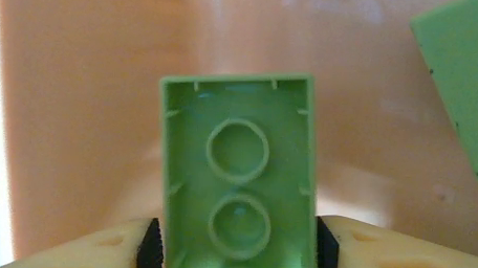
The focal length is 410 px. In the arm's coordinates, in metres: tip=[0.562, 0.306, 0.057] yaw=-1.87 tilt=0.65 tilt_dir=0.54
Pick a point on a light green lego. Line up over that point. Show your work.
Light green lego: pixel (238, 185)
Going straight down, the gripper lands at: (237, 236)
Error right in the picture ≈ 0.003 m
Error up in the picture ≈ 0.013 m
Picture right, in the arm's axes = (cos(yaw), sin(yaw)) = (cos(-1.87), sin(-1.87)) = (-0.295, -0.956)
Picture up, in the arm's axes = (-sin(yaw), cos(yaw)) = (0.956, -0.295)
Move = error right × picture right + error up × picture up = 0.003 × (-0.295, -0.956) + 0.013 × (0.956, -0.295) = (0.012, -0.007) m
New position = tip + move = (0.562, 0.306) + (0.012, -0.007) = (0.574, 0.299) m
Distance to move = √(0.012² + (-0.007)²) = 0.014 m
Lined up to begin with (within 0.02 m)? 0.014 < 0.02, so yes
